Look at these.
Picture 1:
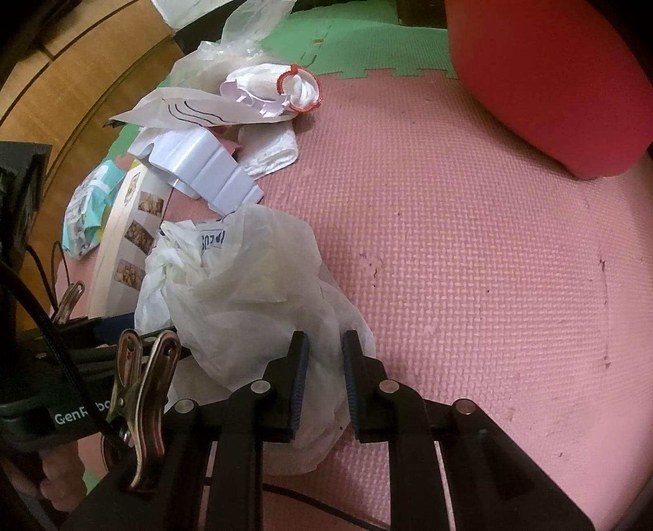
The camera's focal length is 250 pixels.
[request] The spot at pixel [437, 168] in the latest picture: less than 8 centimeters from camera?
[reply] No.
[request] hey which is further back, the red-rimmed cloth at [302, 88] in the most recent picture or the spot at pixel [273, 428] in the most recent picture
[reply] red-rimmed cloth at [302, 88] in the most recent picture
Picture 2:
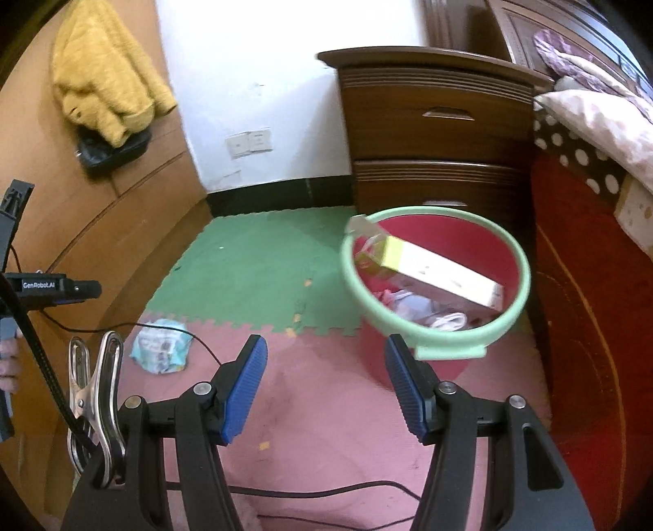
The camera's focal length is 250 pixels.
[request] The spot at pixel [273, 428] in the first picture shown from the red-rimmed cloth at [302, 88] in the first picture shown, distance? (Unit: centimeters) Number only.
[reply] 20.4
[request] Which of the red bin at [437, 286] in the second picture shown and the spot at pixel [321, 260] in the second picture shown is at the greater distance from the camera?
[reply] spot at pixel [321, 260] in the second picture shown
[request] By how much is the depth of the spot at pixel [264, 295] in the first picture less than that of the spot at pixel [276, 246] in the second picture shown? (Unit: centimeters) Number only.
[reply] 68.5
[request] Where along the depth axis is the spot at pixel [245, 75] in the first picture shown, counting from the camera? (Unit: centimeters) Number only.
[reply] 14.6
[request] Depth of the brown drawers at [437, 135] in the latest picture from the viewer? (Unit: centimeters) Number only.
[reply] 39.3
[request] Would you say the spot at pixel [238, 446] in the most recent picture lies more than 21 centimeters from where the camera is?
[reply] Yes.
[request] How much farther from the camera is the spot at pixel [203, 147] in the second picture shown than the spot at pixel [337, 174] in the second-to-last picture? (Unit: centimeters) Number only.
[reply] 66.0
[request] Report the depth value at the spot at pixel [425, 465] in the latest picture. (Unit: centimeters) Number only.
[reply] 30.0
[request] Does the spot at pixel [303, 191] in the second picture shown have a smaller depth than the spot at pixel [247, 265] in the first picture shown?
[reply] No.
